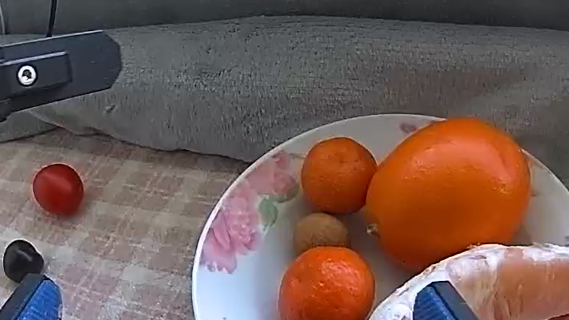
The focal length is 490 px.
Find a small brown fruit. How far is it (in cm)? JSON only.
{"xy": [320, 234], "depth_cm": 21.7}
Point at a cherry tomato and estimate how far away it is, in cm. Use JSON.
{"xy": [57, 187], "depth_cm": 28.2}
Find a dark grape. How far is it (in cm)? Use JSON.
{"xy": [21, 259], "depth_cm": 25.2}
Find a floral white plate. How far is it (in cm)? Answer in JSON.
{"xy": [562, 206], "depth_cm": 18.9}
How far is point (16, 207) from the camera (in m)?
0.306
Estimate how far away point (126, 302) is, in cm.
23.9
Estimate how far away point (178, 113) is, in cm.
28.5
